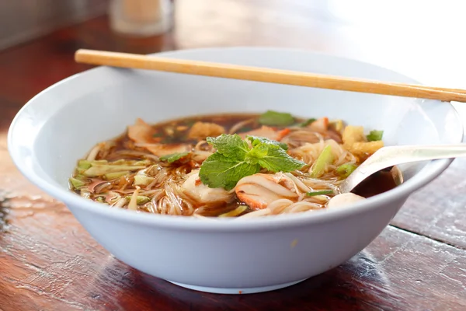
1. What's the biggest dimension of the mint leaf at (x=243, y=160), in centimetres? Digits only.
4.7
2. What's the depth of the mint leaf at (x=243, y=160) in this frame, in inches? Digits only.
16.6
